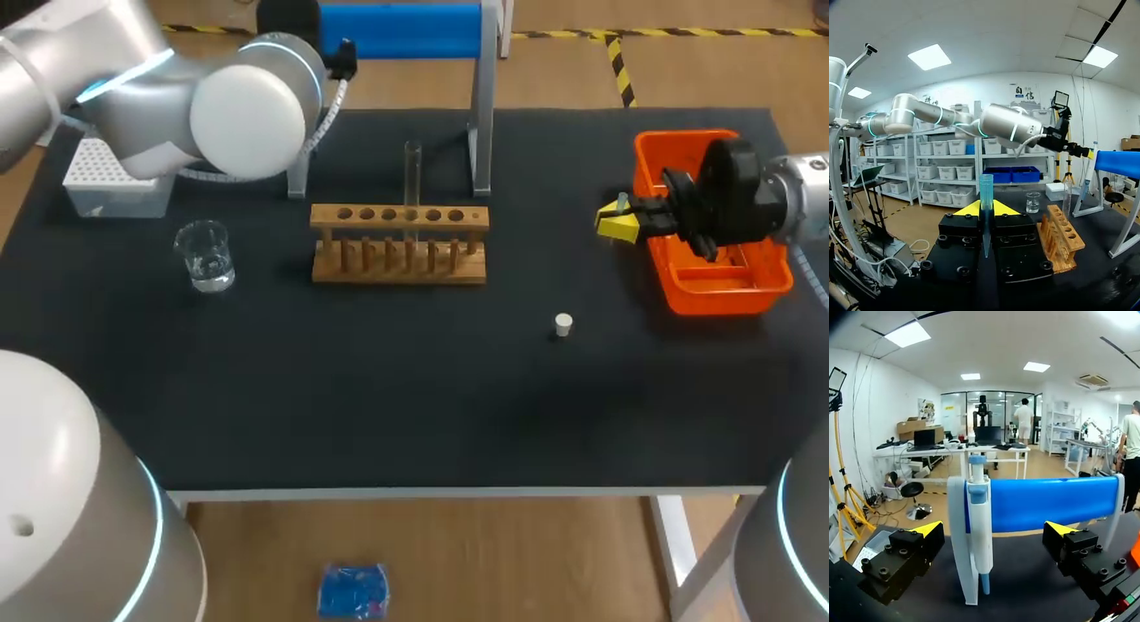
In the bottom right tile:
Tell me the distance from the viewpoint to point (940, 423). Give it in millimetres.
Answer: 5376
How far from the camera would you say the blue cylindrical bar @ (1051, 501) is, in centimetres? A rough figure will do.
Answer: 16
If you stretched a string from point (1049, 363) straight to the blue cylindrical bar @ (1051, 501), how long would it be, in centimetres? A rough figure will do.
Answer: 363
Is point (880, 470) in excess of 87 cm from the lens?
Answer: yes
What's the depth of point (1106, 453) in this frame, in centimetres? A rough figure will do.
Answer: 184
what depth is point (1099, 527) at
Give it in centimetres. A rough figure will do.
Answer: 35
